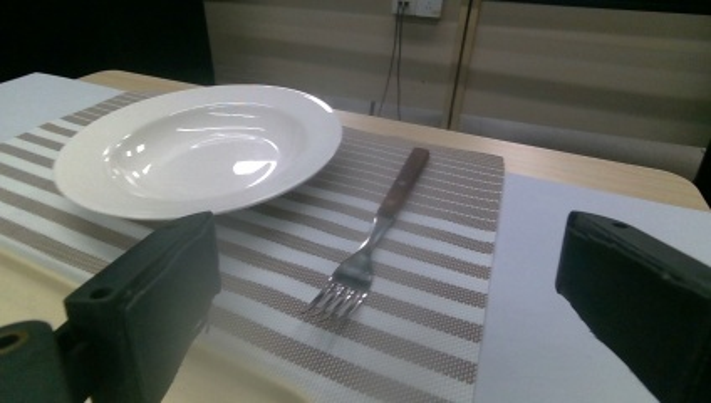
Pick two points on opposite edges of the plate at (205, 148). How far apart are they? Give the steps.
Real size ≈ 20.1 cm
Edges: (54, 170), (341, 134)
Size in the image = √((341 - 54)² + (170 - 134)²) = 289 px
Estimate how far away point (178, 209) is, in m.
0.219
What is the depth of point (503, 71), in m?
1.260
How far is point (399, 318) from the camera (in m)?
0.194
